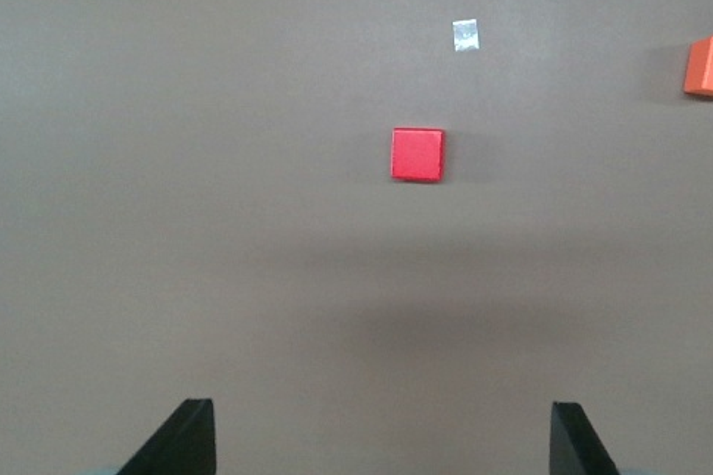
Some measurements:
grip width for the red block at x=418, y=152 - 2 in
